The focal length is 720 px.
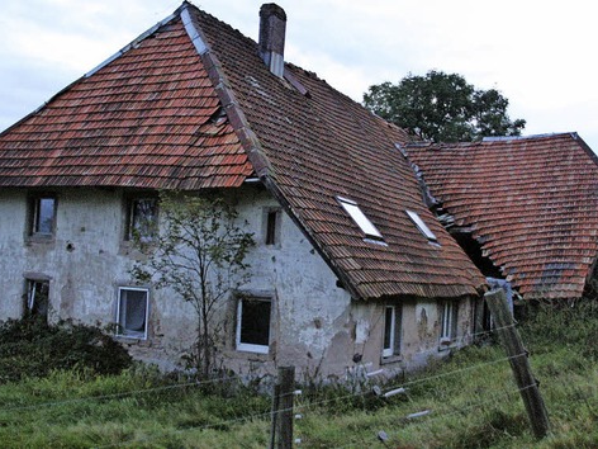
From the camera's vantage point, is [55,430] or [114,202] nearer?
[55,430]

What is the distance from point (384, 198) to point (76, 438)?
394 inches

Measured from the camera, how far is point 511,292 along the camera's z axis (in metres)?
17.7

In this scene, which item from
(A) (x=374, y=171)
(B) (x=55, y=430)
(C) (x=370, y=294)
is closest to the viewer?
(B) (x=55, y=430)

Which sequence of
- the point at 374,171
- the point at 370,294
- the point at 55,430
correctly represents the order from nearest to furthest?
the point at 55,430 → the point at 370,294 → the point at 374,171

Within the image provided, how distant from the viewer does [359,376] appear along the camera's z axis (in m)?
12.3

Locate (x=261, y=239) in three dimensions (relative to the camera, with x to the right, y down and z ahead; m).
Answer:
(-0.67, 0.26, 12.85)

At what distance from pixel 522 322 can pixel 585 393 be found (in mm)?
8996

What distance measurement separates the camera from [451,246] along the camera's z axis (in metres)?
17.9

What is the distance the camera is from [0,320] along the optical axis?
15.1m

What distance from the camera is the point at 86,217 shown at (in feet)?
47.6

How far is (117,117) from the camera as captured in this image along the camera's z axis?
50.1 ft

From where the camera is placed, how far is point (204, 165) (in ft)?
43.0

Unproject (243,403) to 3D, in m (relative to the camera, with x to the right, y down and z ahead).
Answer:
(-0.86, 2.80, 11.19)

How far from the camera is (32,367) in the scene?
1263 centimetres

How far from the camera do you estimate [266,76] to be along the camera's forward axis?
1716 centimetres

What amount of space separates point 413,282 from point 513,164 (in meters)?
9.94

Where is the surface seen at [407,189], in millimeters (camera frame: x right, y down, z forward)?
(2927, -942, 19488)

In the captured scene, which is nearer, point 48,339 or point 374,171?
point 48,339

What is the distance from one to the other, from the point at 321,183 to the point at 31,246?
627cm

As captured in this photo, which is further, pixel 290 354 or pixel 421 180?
pixel 421 180

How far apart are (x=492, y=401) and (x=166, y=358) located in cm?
660

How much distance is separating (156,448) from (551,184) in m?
15.5
